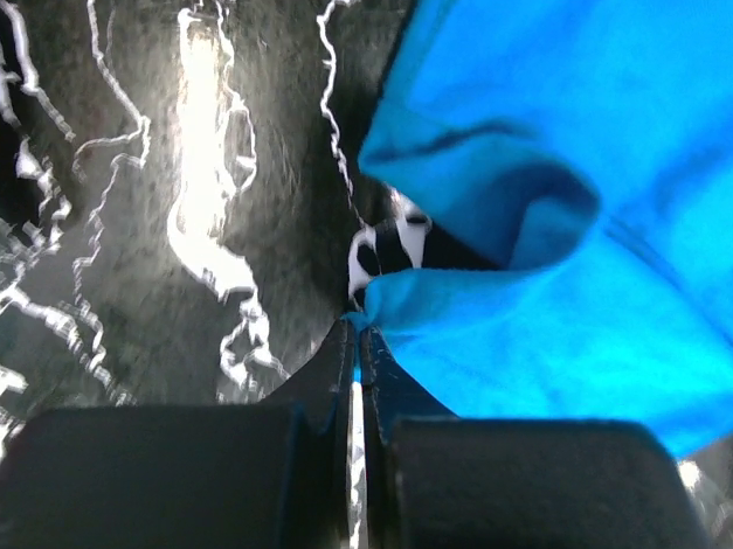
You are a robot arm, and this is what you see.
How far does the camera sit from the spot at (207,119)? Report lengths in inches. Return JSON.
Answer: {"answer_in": 4.8}
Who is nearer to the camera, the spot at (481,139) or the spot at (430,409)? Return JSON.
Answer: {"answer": "spot at (430,409)"}
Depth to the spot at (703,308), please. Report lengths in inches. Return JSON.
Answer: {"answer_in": 6.2}
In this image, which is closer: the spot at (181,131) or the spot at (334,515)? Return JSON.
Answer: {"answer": "spot at (334,515)"}
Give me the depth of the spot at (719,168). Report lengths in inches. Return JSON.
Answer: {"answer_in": 5.2}
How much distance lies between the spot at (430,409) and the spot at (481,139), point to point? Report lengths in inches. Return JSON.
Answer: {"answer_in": 2.9}
